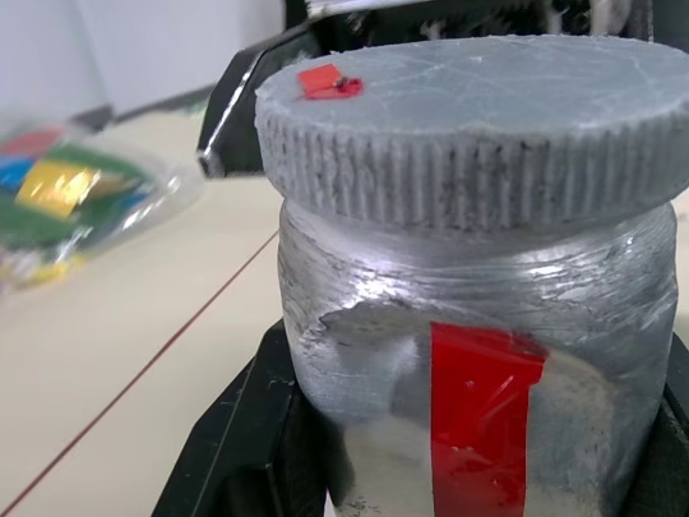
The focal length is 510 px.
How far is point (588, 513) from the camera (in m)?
0.066
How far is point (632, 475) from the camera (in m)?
0.067
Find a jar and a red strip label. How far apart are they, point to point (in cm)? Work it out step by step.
Jar: pixel (477, 249), depth ≈ 5.1 cm
Red strip label: pixel (486, 370), depth ≈ 5.5 cm
Difference across the image ≈ 1.3 cm
Depth difference = 5.5 − 5.1 = 0.4 cm
Straight-line distance = √(difference across the image² + depth difference²) = √(1.3² + 0.4²) = 1.4 cm
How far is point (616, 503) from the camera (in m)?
0.069
